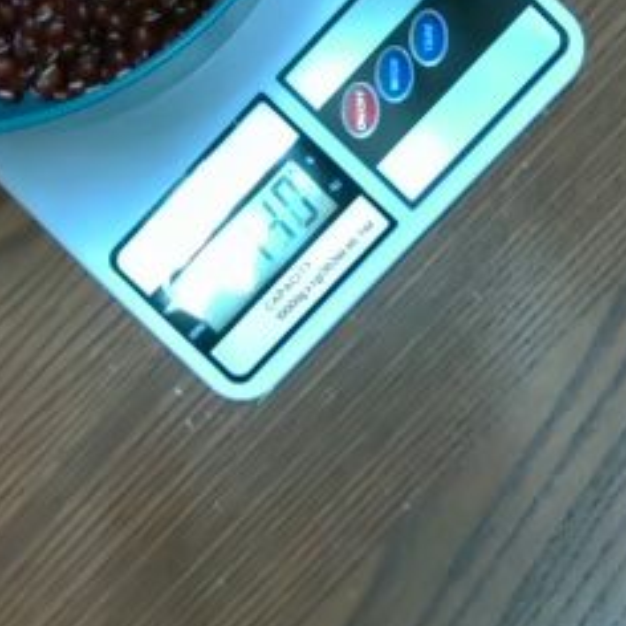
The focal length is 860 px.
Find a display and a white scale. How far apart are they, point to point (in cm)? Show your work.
Display: pixel (293, 208), depth: about 25.4 cm
White scale: pixel (240, 194), depth: about 25.4 cm
Difference across the image: about 1.6 cm
Depth difference = 25.4 - 25.4 = 0.0 cm
Straight-line distance = sqrt(difference across the image^2 + depth difference^2) = sqrt(1.6^2 + 0.0^2) = 1.6 cm
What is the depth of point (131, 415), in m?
0.276
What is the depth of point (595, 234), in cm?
26.2
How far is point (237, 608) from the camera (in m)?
0.272
